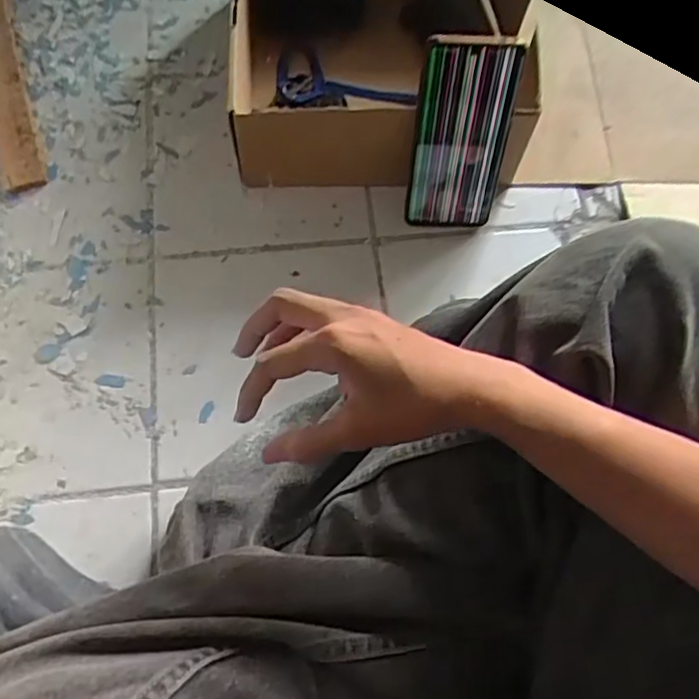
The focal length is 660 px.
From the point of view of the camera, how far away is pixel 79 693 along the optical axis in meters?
0.313

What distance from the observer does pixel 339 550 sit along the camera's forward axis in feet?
1.298

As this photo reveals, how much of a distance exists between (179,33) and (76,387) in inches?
15.12

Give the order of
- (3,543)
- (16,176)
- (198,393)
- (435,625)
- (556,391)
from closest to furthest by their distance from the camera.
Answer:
1. (556,391)
2. (435,625)
3. (3,543)
4. (198,393)
5. (16,176)

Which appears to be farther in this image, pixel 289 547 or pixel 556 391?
pixel 289 547

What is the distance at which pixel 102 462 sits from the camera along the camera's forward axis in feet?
1.739

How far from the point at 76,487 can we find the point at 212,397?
126 millimetres

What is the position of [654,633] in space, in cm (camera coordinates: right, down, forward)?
(16.4, 15.3, 35.6)

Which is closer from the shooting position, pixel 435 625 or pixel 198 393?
pixel 435 625

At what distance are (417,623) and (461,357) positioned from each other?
0.524 ft

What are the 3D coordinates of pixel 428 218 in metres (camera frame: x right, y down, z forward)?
(0.072, -0.119, 0.603)

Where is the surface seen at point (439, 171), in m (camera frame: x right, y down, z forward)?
(0.077, -0.152, 0.564)

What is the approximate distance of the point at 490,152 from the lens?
56.1 cm

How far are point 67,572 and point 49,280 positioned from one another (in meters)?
0.268

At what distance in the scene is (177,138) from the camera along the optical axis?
2.087ft

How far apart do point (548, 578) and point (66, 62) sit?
647 millimetres

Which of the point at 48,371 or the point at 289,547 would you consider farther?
the point at 48,371

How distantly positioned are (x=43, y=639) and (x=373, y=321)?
9.28 inches

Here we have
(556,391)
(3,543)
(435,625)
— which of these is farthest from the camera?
(3,543)

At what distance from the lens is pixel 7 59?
65.2cm

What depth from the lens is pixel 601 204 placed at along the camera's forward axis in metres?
0.631

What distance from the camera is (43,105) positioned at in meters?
0.644

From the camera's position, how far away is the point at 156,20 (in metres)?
0.696
